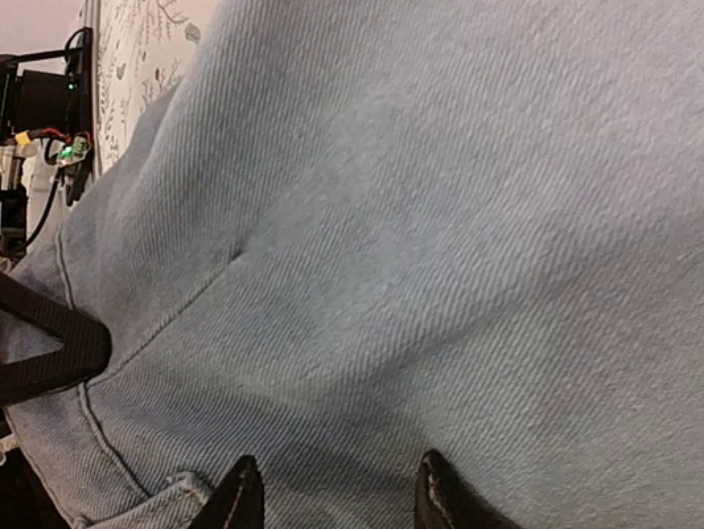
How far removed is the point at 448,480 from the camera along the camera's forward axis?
3.14 inches

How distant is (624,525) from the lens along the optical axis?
0.222 ft

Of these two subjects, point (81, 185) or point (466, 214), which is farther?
point (81, 185)

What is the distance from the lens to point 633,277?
0.07 metres

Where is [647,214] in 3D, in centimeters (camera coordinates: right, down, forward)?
(5.2, -0.8, 6.7)

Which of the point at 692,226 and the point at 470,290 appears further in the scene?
the point at 470,290

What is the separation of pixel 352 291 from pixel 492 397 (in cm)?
3.9

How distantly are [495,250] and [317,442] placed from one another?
0.06 m

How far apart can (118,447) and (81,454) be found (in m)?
0.02

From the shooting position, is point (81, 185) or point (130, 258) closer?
point (130, 258)

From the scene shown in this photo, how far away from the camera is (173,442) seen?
0.369 ft

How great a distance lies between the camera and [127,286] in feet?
0.42

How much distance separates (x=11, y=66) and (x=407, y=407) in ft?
1.36

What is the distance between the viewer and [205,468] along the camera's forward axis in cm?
10.7

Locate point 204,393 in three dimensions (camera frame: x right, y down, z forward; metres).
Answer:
(-0.040, 0.036, 0.116)

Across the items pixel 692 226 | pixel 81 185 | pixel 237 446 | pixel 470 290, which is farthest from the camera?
pixel 81 185

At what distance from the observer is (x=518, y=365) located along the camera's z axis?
0.262 ft

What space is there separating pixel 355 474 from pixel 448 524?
0.111 ft

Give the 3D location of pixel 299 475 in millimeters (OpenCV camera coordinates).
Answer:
(-12, 52, 102)

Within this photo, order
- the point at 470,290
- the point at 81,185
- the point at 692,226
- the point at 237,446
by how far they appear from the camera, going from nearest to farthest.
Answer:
the point at 692,226
the point at 470,290
the point at 237,446
the point at 81,185

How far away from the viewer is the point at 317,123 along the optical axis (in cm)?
11.0

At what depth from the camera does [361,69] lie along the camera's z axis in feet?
0.34

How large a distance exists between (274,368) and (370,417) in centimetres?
2.8
